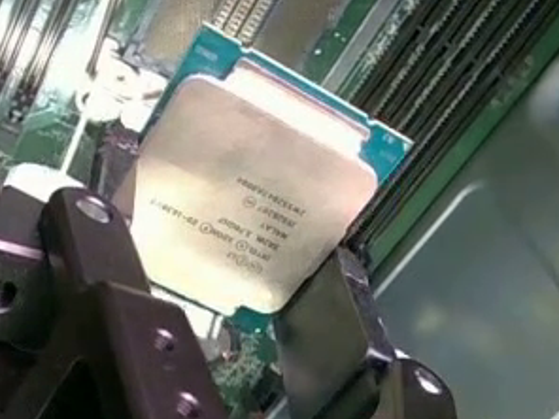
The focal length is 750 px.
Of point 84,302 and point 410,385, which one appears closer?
point 84,302

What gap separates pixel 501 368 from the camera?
0.21 meters

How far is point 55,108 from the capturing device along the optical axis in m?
0.23

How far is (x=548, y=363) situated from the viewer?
0.20m

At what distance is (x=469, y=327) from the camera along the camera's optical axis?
0.23 meters

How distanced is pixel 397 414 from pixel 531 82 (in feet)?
0.54

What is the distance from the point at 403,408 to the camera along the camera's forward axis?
114mm

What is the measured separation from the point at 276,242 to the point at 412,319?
0.12 metres

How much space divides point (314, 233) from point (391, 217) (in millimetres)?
121

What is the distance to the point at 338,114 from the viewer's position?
149mm

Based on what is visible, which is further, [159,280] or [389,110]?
[389,110]

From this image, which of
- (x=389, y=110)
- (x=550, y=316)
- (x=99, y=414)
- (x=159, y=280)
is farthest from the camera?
(x=389, y=110)

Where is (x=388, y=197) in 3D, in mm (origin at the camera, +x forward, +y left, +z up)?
(263, -36, 4)

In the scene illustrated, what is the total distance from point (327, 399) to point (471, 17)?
0.14 meters

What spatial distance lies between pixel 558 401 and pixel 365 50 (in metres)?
0.11

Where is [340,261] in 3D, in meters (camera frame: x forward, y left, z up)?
(0.153, -0.012, -0.011)

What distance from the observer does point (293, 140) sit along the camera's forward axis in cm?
14.2

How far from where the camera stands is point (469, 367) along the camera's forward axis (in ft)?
0.72

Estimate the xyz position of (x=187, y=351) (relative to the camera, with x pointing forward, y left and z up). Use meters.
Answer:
(0.086, 0.011, -0.017)

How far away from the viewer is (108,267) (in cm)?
9.8

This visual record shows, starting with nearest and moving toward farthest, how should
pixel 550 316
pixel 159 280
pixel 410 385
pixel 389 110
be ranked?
pixel 410 385
pixel 159 280
pixel 550 316
pixel 389 110

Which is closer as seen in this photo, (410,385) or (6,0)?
(410,385)
